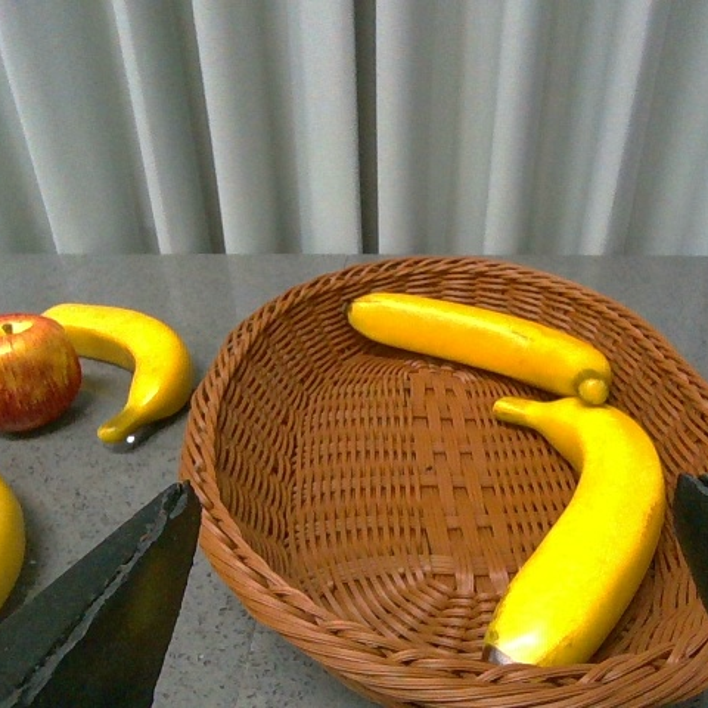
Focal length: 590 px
Would turning the camera to the left make the red-and-yellow apple drift toward the edge of the frame?
[A] yes
[B] no

[B] no

If the gripper is at the image centre, which way, left or right, must it move in the image to get away from the red-and-yellow apple?
[A] right
[B] left

[A] right

